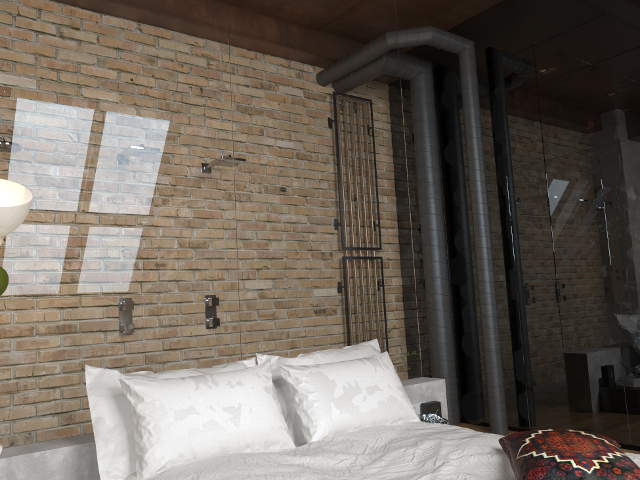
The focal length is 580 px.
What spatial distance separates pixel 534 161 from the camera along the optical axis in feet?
14.4

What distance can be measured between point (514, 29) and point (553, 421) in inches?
118

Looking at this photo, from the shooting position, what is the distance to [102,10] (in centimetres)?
301

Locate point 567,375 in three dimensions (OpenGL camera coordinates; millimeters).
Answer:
(1760, -962, -4124)

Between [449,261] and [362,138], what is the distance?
62.8 inches

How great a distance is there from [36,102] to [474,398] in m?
3.83

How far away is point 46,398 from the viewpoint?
2.64 metres

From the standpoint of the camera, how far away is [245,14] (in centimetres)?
354

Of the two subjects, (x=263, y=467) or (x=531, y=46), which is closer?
(x=263, y=467)

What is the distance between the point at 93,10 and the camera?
117 inches

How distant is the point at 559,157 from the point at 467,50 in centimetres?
115

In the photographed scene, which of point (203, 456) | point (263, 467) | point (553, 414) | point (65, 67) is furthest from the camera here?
point (553, 414)

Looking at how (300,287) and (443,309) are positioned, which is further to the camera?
(443,309)

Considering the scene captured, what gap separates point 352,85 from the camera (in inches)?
157

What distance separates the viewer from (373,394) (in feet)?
9.73

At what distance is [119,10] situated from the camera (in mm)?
3062

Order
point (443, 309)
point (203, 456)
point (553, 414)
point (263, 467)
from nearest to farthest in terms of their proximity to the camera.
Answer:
point (263, 467), point (203, 456), point (553, 414), point (443, 309)

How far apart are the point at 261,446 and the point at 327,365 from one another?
0.59m

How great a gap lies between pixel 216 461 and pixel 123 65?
2.03 metres

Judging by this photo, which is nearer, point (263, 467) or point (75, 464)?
point (263, 467)

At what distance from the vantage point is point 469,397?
15.8 feet

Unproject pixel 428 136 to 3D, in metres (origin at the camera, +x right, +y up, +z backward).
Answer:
(0.93, 0.88, -4.95)

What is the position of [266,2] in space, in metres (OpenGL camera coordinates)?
(-0.33, 1.49, -3.64)
